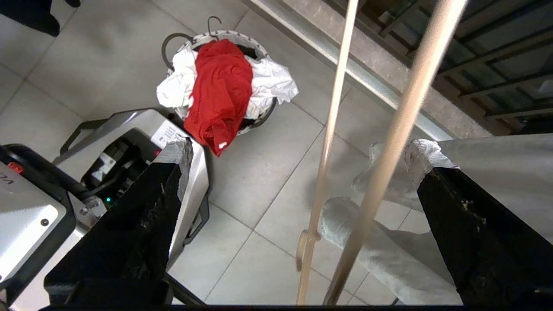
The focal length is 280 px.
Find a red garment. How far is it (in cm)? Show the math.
Position in the image: (221, 91)
Endpoints: (210, 148), (229, 41)
Apparent size = √((229 - 210)² + (148 - 41)²) = 109 px
Real size ≈ 38.4 cm
Distance = focal length · real size / apparent size = 280 · 38.4 / 109 = 98.6 cm
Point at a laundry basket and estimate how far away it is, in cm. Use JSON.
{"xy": [252, 49], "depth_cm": 104.4}
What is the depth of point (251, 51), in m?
1.05
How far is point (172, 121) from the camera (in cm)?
117.8
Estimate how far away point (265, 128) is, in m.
1.38
